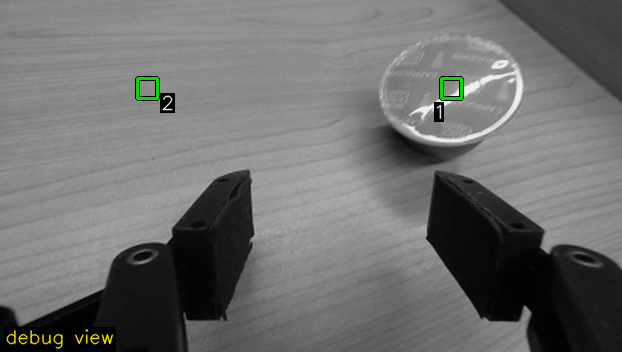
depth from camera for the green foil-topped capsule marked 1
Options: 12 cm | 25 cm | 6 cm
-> 12 cm
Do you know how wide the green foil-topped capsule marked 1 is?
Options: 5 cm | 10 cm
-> 5 cm
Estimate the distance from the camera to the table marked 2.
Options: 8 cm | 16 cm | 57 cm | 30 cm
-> 16 cm
